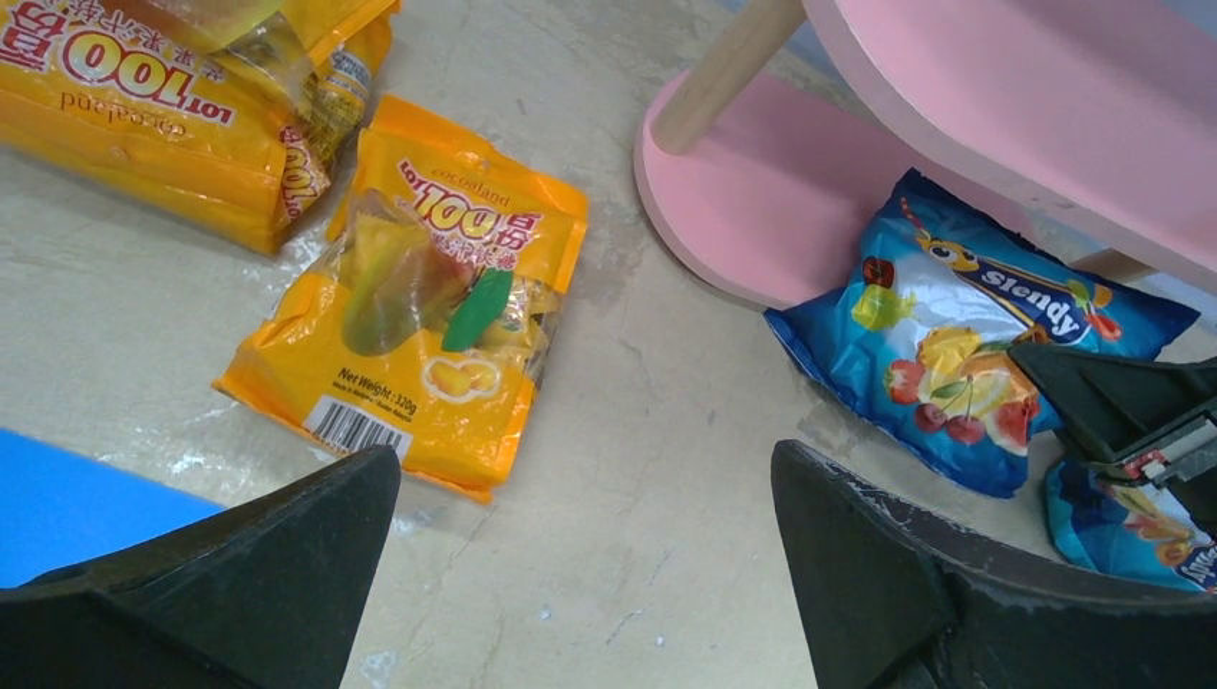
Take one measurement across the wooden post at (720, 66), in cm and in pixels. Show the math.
Actual span ~ 2.7 cm
Edge pixels: (707, 54), (743, 86)
Span in the image = sqrt((743 - 707)**2 + (86 - 54)**2) = 48 px
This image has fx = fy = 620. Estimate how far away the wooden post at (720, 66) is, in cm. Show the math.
Distance from the camera = focal length * actual span / span in the image = 620 * 2.7 / 48 = 34.9 cm
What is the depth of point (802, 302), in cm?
41.9
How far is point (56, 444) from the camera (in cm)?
26.9
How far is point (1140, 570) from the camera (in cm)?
46.4
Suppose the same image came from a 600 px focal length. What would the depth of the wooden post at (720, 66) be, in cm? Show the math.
Distance from the camera = focal length * actual span / span in the image = 600 * 2.7 / 48 = 33.8 cm
